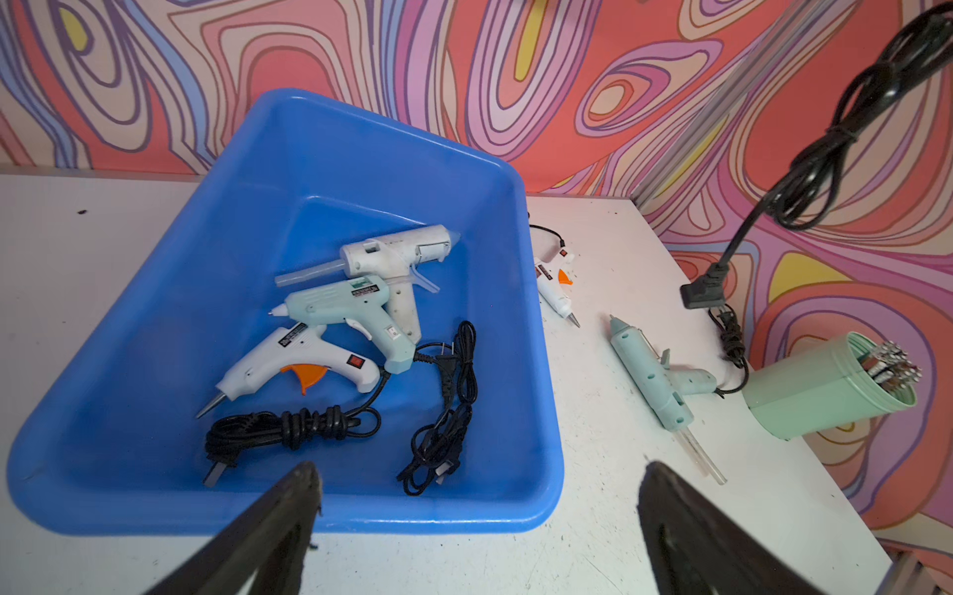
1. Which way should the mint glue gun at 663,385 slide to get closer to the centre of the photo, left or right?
left
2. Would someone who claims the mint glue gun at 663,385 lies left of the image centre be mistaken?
yes
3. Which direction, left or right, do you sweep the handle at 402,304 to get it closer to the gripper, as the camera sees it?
right
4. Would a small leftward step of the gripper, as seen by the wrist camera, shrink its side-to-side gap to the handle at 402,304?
yes
